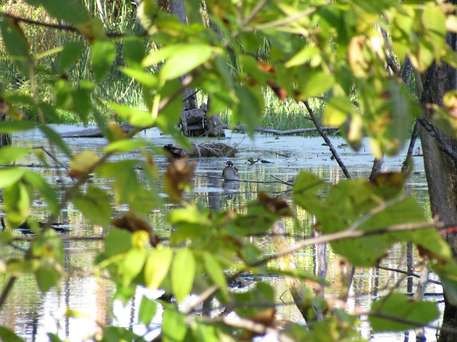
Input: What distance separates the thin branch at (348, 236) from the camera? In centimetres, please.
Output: 188.5 centimetres
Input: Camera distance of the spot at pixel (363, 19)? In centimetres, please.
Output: 187.7 centimetres
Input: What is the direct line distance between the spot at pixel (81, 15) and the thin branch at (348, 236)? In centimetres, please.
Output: 76.2 centimetres
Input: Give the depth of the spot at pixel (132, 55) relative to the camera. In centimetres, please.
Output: 201.3 centimetres
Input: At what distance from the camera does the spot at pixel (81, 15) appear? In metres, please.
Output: 1.995 metres
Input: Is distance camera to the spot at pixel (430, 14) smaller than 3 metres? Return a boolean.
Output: true
